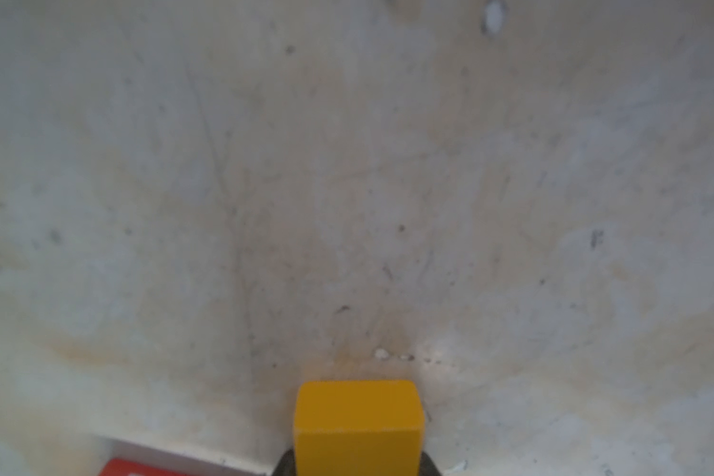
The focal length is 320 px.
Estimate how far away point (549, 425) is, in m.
0.09
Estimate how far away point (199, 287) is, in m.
0.07
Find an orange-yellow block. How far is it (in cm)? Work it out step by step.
Position in the image: (358, 422)
Edge pixels: (296, 464), (419, 464)
Span in the image = 419 − 296 = 123 px
True span ≈ 2.7 cm
Distance = focal length × true span ÷ span in the image = 320 × 2.7 ÷ 123 = 7.0 cm
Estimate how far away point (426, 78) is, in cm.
5.2
